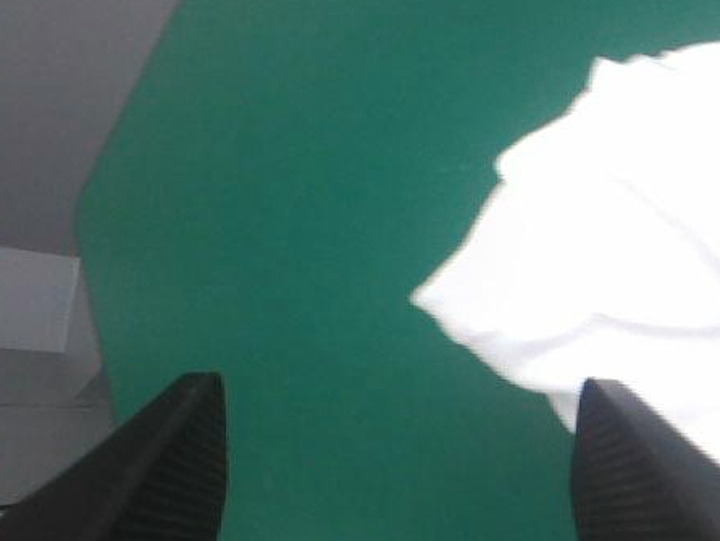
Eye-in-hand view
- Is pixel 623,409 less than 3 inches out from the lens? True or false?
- False.
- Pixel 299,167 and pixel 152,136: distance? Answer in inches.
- 7.7 inches.
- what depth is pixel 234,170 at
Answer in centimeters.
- 46.9 centimeters.
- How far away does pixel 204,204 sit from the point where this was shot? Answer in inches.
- 19.4 inches.
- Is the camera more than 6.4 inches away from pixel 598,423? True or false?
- False.
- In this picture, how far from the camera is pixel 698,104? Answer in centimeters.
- 24.6 centimeters.
